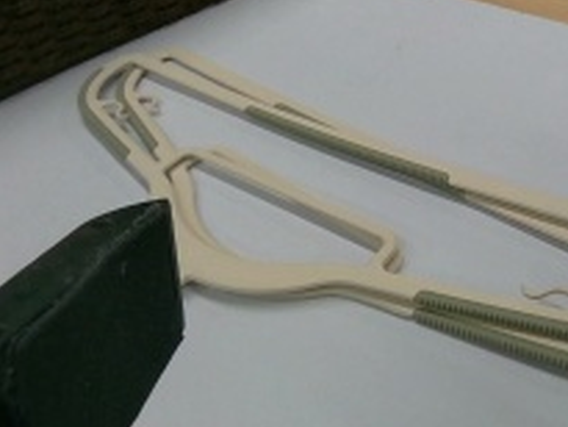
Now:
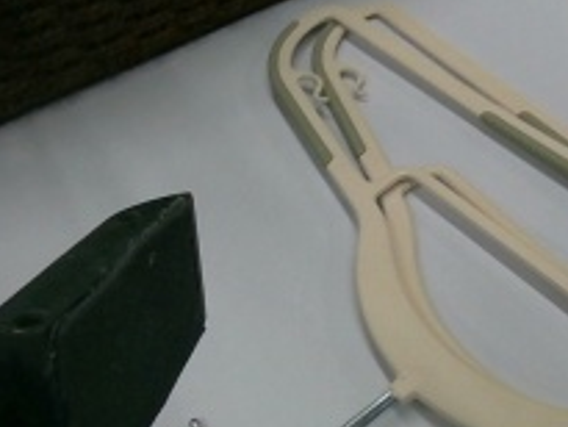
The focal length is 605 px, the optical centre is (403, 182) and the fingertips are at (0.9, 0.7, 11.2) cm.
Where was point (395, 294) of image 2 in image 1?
[177, 226]
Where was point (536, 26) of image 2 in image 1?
[294, 49]
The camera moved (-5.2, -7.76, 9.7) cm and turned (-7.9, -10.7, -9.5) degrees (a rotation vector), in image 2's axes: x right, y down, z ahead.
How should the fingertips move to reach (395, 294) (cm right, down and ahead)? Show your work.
Match in image 1: (177, 226)
Lens distortion: small
Without the rotation = (177, 226) rotated by (7.9, 10.7, 9.5) degrees = (301, 115)
Shift in y = 115 - 294 = -179 px
Pixels from centre = 115 - 182 = -67 px
Depth = (focal length * move down - pixels from centre * move ahead) / shift = (605 * (-7.76) - (-67) * 9.7) / (-179) = (-4694.8 - (-649.9)) / (-179) = -4044.9 / (-179) = 22.6 cm
Right of the camera = (x - centre x) * depth / focal length = (395 - 403) * 22.6 / 605 = -0.3 cm
Down from the camera = (y - centre y) * depth / focal length = (294 - 182) * 22.6 / 605 = 4.2 cm
From the fingertips = (right, down, depth) - fingertips = (-0.3, 4.2, 22.6) - (0.9, 0.7, 11.2) = (-1.2, 3.5, 11.4) cm
Is that point where the fingertips would close? no
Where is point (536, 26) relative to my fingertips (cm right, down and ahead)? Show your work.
Match in image 1: (294, 49)
Lens distortion: small
Without the rotation = (294, 49) rotated by (7.9, 10.7, 9.5) degrees = (437, -47)
Shift in x = 437 - 536 = -99 px
Pixels from centre = 437 - 403 = 34 px
Depth = (focal length * move right - pixels from centre * move ahead) / shift = (605 * (-5.2) - 34 * 9.7) / (-99) = (-3146 - 329.8) / (-99) = -3475.8 / (-99) = 35.1 cm
Right of the camera = (x - centre x) * depth / focal length = (536 - 403) * 35.1 / 605 = 7.7 cm
Down from the camera = (y - centre y) * depth / focal length = (26 - 182) * 35.1 / 605 = -9.1 cm
From the fingertips = (right, down, depth) - fingertips = (7.7, -9.1, 35.1) - (0.9, 0.7, 11.2) = (6.8, -9.8, 23.9) cm
Is that point where the fingertips would close? no
